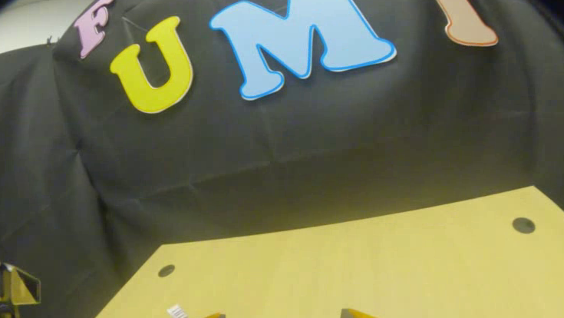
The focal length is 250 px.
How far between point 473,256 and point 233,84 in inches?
25.52

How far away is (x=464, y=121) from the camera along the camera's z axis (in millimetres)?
411

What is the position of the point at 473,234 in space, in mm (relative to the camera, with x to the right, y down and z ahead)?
(370, 136, 349)

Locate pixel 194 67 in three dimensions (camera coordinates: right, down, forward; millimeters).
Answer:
(-224, -288, 596)

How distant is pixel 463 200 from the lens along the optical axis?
463 millimetres

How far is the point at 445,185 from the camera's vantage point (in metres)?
0.469

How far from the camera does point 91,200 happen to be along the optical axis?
2.700ft

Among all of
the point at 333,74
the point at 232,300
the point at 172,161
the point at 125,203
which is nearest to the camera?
the point at 232,300

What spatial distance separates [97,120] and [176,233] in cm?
59.6

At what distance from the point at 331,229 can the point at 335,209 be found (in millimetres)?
63

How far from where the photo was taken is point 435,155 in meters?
0.459

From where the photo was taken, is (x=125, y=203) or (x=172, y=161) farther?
(x=125, y=203)

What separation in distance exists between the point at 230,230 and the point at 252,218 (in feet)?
0.340

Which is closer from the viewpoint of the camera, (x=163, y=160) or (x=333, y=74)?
(x=333, y=74)

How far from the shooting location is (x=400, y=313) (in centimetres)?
25.6

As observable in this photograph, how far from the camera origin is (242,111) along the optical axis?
1.943ft

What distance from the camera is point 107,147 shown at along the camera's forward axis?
2.541 ft
